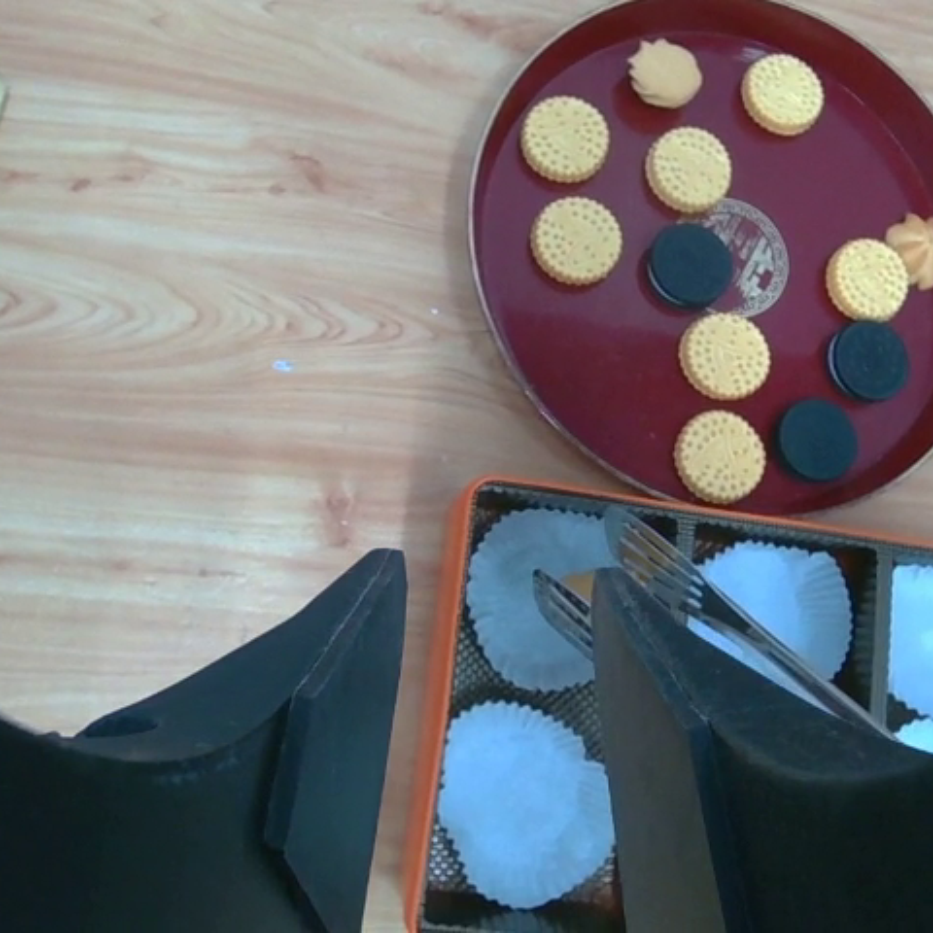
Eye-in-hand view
After the wrist spins the camera 180 degrees about its viewing axis, where does the golden cookie @ (722, 345) appear, right or left? left
Looking at a transparency of this image from its reverse side, is the golden cookie @ (722, 345) to the left or right? left
